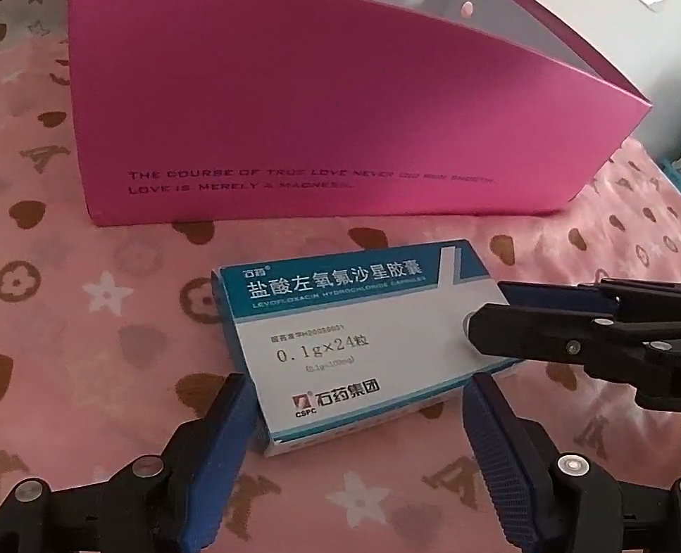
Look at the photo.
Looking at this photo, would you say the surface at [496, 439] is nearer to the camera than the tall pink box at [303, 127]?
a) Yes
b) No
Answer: a)
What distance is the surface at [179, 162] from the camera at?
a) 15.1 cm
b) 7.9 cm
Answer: a)
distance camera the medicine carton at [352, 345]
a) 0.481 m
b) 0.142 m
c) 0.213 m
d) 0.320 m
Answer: b)
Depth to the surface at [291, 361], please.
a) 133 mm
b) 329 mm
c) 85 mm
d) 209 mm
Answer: a)
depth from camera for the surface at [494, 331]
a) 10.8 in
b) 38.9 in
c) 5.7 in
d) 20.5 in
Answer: c)
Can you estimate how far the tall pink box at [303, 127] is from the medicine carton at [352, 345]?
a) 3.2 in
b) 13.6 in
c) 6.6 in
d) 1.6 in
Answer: a)
